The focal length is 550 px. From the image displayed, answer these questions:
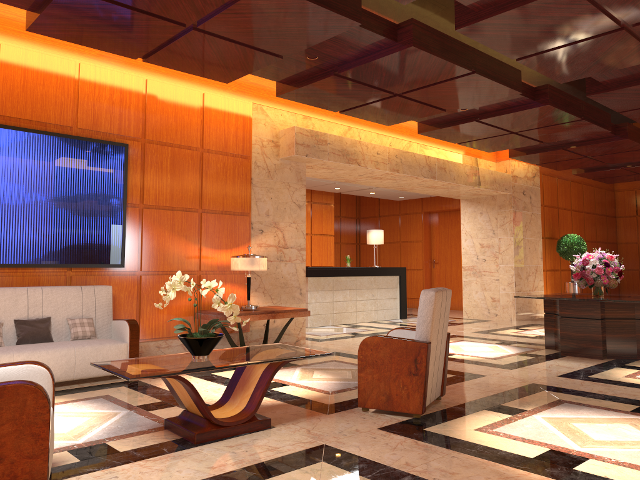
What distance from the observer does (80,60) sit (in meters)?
6.29

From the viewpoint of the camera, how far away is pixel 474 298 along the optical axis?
1257 centimetres

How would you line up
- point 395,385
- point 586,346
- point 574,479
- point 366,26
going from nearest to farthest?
point 574,479
point 395,385
point 366,26
point 586,346

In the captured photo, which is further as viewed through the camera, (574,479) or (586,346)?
(586,346)

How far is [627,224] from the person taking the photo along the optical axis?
54.7 feet

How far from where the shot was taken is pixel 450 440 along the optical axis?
3.62 metres

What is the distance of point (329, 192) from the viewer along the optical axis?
558 inches

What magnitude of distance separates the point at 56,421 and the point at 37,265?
2.20 m

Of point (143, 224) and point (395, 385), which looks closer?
point (395, 385)

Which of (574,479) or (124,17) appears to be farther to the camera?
(124,17)

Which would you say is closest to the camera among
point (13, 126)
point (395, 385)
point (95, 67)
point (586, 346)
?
point (395, 385)

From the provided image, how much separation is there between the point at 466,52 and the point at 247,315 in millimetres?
3878

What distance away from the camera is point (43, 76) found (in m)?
5.99

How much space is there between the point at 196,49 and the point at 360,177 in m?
4.87

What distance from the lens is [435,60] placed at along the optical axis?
19.0 feet

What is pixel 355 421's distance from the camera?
4.08m

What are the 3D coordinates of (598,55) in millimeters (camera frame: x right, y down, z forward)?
(2838, -1651, 5646)

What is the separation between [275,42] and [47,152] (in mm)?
2741

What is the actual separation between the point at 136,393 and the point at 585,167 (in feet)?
34.1

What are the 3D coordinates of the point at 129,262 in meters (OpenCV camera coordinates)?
(-2.23, 0.53, 6.49)

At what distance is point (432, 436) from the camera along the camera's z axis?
372cm

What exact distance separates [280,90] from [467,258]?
746 cm

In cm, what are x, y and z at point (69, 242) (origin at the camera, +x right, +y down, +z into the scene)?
(-271, 27, 600)
